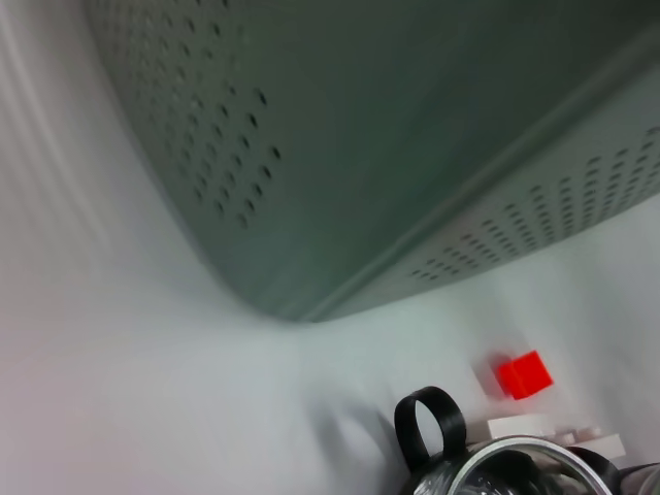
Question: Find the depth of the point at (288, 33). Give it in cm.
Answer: 13.5 centimeters

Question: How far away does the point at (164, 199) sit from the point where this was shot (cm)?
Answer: 25.2 centimeters

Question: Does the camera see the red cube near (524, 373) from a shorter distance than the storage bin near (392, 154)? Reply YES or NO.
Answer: NO

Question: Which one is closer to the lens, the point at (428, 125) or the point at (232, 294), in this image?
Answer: the point at (428, 125)

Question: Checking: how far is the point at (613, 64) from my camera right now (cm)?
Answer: 10.1 centimeters

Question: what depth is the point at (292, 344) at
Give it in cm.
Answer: 24.6 centimeters

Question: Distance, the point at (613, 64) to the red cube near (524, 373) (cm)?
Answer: 18.9 centimeters

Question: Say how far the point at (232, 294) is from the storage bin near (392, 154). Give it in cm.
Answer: 12.9 centimeters

